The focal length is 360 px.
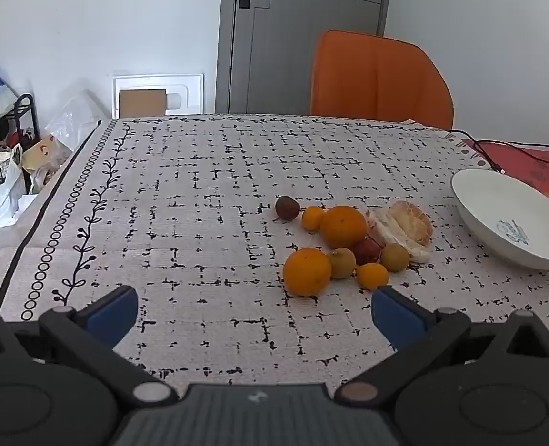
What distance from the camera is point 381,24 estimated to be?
5.401ft

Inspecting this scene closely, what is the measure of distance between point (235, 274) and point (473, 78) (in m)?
1.292

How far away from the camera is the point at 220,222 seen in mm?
344

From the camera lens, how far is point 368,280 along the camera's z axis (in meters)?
0.285

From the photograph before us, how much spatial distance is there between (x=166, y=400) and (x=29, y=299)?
0.806 ft

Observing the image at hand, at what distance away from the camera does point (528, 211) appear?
0.413 m

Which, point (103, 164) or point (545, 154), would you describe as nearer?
point (103, 164)

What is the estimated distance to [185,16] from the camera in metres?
1.460

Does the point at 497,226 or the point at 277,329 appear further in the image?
the point at 497,226

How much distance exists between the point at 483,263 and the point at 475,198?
0.402ft

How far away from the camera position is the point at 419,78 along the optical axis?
911mm

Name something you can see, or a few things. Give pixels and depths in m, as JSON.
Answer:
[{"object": "dark plum", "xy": [286, 208], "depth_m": 0.354}, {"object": "empty white bowl", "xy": [512, 220], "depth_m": 0.407}, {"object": "orange chair", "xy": [379, 79], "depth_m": 0.906}]

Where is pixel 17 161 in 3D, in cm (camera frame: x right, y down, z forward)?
(-116.9, -26.7, 129.1)

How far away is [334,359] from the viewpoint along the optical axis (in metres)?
0.232

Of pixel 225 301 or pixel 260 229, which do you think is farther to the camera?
pixel 260 229

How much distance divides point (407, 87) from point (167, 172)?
0.791 metres

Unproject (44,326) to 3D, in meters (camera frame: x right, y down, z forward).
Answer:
(-0.059, 0.028, 0.075)

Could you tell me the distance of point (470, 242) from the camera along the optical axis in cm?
36.5
